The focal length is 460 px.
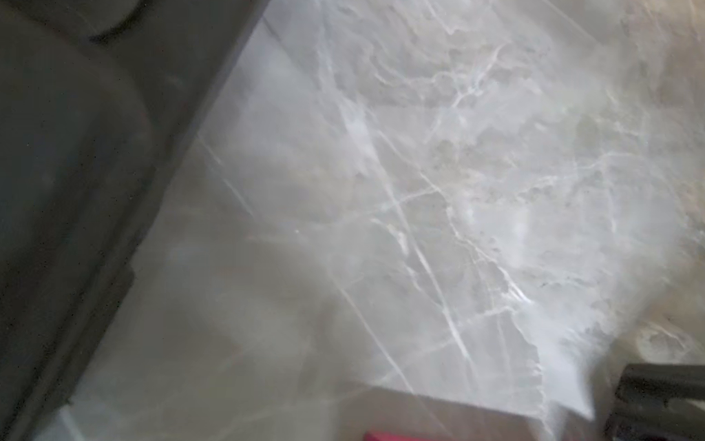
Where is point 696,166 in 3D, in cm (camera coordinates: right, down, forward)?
(14.3, -2.1, 18.4)

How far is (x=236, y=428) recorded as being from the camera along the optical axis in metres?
0.110

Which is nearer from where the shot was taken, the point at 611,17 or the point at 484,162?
the point at 484,162

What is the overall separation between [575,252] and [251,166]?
0.110m

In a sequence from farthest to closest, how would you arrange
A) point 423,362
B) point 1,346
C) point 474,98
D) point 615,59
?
point 615,59 > point 474,98 > point 423,362 > point 1,346

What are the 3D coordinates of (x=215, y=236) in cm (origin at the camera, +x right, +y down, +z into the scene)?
(-3.3, 0.4, 11.6)

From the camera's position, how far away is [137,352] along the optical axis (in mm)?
106

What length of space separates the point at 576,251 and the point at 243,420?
118 millimetres

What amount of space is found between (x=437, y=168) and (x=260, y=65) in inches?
2.25

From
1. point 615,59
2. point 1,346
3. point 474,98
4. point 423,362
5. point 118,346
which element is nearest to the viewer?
point 1,346

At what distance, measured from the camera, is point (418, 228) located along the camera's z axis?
13.5 cm

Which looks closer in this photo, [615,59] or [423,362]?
[423,362]

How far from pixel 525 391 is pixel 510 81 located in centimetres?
9.6

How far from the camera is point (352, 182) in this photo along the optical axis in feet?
0.430

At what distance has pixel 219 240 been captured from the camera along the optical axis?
11.6 centimetres

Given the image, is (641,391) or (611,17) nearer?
(641,391)

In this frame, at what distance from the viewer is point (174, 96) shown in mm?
76

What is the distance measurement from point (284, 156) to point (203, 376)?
0.056 metres

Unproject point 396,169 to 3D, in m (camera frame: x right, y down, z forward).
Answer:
(0.013, -0.013, 0.136)

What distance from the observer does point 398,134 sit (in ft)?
0.456

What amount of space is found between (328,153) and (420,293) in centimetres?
4.5

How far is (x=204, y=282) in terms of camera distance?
0.373 feet

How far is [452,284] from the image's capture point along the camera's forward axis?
13.6 cm
